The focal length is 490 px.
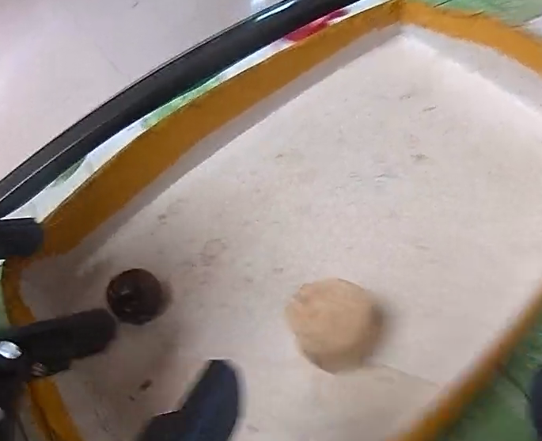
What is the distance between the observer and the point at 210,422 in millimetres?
95

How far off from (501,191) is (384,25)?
0.143m

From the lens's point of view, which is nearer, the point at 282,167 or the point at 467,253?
the point at 467,253

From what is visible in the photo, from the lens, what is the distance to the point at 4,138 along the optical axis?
1706 mm

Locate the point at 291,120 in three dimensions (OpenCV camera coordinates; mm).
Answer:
(11, -58, 281)

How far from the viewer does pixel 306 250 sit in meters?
0.232

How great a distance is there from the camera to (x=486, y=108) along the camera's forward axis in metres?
0.258

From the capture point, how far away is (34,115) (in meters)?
1.727

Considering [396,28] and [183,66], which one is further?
[183,66]

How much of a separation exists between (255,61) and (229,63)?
2.2cm

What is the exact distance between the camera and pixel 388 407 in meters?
0.180

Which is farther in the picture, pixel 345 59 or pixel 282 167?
pixel 345 59

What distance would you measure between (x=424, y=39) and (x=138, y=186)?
0.649 ft

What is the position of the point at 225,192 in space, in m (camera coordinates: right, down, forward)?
(-0.025, -0.015, 0.262)

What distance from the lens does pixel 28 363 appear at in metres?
0.140

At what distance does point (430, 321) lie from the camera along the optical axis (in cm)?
19.7

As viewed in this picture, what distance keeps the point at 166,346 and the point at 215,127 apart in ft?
0.398
